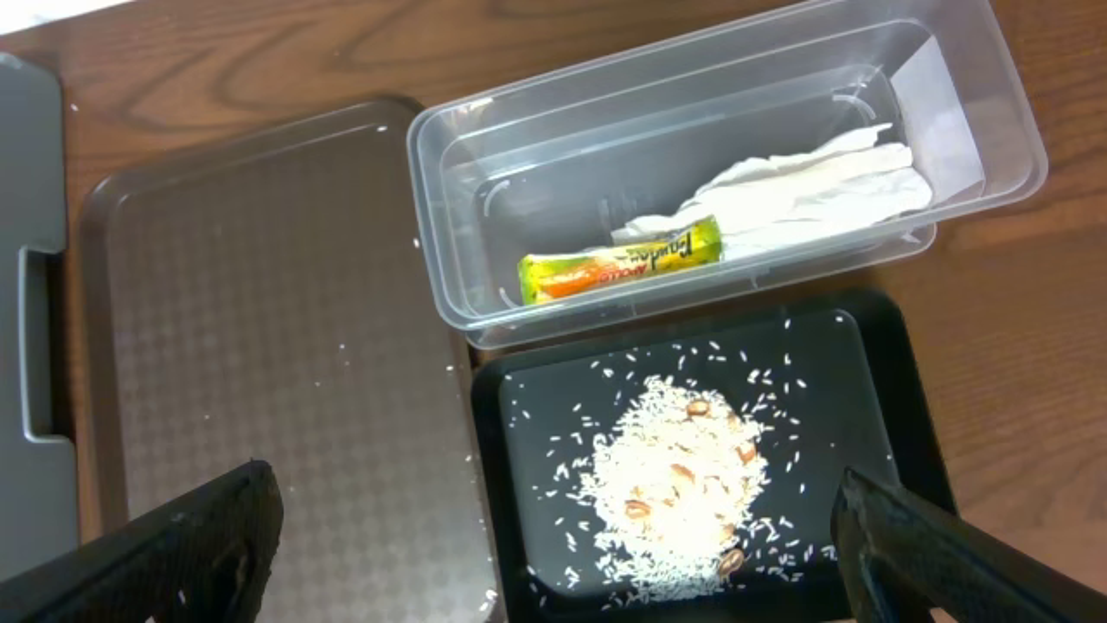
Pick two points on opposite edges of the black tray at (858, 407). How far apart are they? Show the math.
True size ≈ 28.3 cm
Opposite edges: (493, 520), (935, 438)
Size in pixels = √((935 − 493)² + (520 − 438)²) = 450 px
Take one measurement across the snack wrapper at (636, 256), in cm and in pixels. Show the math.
True size ≈ 13.2 cm
Opposite edges: (521, 281), (720, 239)
Size in pixels = √((720 − 521)² + (281 − 239)²) = 203 px
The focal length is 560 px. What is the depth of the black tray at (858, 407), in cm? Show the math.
Distance = focal length × true size ÷ size in pixels = 560 × 28.3 ÷ 450 = 35.2 cm
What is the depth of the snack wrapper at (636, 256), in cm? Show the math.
Distance = focal length × true size ÷ size in pixels = 560 × 13.2 ÷ 203 = 36.4 cm
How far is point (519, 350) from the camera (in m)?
0.398
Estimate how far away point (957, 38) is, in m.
0.305
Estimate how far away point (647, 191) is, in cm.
39.9
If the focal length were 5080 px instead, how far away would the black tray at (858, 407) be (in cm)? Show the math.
Distance = focal length × true size ÷ size in pixels = 5080 × 28.3 ÷ 450 = 319.5 cm
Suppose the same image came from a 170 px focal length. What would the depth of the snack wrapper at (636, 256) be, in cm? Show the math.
Distance = focal length × true size ÷ size in pixels = 170 × 13.2 ÷ 203 = 11.1 cm
